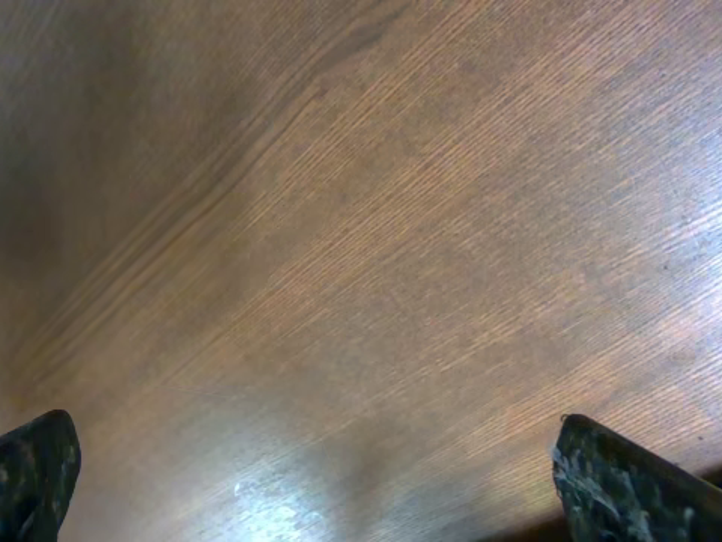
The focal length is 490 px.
Prompt: Please tell me the depth of the spot at (686, 455) as seen from the camera. No need to be exact.
Response: roughly 299 millimetres

Prompt: Tell me how far into the scene the spot at (623, 217) sits, measured from the camera. No need to be exact.
Response: roughly 271 millimetres

Prompt: Tell me how far into the scene the spot at (692, 359) sits, measured from the camera. No need to be exact.
Response: roughly 283 millimetres

Prompt: how much further back is the spot at (306, 238) compared to the spot at (382, 32)
No need to be exact.
Response: roughly 46 millimetres

